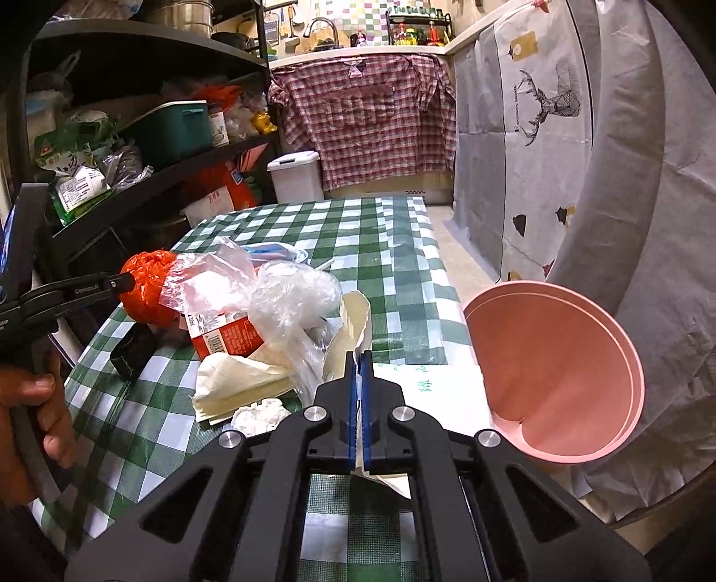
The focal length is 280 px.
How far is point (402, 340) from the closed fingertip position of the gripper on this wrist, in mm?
98

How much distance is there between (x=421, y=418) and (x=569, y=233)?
0.441 m

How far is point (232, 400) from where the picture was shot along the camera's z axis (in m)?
0.164

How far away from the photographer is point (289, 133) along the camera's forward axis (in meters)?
1.091

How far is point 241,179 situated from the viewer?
90.6cm

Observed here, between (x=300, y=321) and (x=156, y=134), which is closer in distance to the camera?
(x=300, y=321)

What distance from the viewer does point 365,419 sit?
8.1 centimetres

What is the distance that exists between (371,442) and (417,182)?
4.498ft

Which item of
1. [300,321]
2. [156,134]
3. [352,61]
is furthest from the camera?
[352,61]

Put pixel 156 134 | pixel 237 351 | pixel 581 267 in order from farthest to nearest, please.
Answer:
pixel 156 134 > pixel 581 267 > pixel 237 351

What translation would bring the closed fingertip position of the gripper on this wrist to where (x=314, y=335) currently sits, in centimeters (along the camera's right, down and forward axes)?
(-3.0, -1.0, 4.8)

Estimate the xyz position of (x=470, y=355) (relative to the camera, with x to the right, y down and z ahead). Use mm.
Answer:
(88, 49, 201)

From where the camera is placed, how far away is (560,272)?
1.219 ft

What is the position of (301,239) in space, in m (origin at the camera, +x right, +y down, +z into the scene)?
(-0.085, -0.081, 0.402)

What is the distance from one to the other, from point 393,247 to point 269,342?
0.226 m

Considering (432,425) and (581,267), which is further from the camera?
(581,267)

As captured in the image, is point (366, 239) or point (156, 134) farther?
point (156, 134)

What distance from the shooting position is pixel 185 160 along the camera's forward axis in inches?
19.80

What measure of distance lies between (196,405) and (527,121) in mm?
733

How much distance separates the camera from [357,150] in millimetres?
1130

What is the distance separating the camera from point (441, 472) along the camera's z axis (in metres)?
0.054

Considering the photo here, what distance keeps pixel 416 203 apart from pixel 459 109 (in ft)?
2.548

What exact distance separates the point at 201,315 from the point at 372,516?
0.187m

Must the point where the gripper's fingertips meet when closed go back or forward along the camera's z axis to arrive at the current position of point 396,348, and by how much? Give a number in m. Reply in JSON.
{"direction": "forward", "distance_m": 0.085}

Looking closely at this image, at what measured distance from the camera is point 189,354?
0.226 m

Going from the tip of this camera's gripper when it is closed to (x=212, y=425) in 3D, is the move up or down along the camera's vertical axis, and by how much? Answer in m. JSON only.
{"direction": "down", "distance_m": 0.061}

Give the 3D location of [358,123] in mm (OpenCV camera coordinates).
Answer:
(3, -759, 1062)
